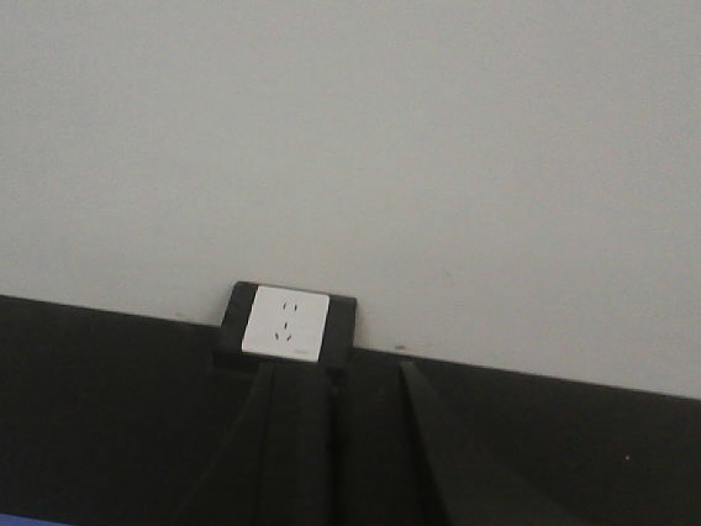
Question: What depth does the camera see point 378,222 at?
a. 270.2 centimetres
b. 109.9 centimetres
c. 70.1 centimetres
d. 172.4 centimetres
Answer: c.

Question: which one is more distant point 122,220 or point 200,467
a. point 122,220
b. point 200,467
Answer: a.

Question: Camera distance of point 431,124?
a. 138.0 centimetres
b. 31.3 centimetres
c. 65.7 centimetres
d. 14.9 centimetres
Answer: c.

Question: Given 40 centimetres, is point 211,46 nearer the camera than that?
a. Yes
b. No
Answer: b.

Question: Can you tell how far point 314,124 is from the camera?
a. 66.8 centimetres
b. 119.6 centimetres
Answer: a.

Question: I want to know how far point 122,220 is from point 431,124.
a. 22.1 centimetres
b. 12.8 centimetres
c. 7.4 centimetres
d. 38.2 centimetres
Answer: d.

